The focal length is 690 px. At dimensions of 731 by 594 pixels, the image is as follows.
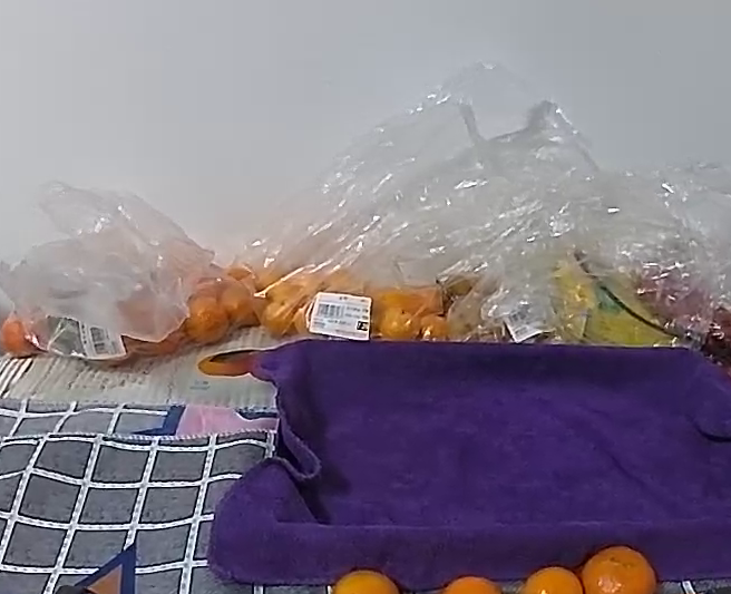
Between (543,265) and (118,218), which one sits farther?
(543,265)

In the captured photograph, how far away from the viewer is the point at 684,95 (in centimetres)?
61.7

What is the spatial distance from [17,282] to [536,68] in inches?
18.84

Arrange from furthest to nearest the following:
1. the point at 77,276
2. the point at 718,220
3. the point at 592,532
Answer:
1. the point at 718,220
2. the point at 77,276
3. the point at 592,532

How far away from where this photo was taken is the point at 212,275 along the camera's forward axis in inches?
25.05

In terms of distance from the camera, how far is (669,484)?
0.429m

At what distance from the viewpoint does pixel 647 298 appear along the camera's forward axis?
56.9 cm

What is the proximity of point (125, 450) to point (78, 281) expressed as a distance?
124mm

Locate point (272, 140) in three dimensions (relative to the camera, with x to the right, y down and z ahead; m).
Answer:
(-0.087, -0.147, 0.629)

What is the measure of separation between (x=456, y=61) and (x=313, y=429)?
0.357 meters

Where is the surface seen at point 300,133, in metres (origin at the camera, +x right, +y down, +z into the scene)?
(-0.061, -0.154, 0.627)

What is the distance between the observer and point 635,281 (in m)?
0.570

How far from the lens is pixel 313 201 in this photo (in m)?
0.602

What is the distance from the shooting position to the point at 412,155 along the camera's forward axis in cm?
57.8

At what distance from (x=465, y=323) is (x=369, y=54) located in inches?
10.20

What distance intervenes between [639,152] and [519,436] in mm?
340

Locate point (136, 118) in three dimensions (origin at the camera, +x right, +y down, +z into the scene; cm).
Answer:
(-21.6, -17.4, 61.3)

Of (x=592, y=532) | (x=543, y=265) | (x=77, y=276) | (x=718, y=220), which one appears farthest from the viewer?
(x=543, y=265)

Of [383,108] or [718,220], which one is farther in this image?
[383,108]

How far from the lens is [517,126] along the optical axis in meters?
0.631

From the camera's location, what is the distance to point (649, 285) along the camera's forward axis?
0.566 meters

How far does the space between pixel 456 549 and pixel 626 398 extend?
0.791ft

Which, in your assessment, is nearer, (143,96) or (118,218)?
(118,218)
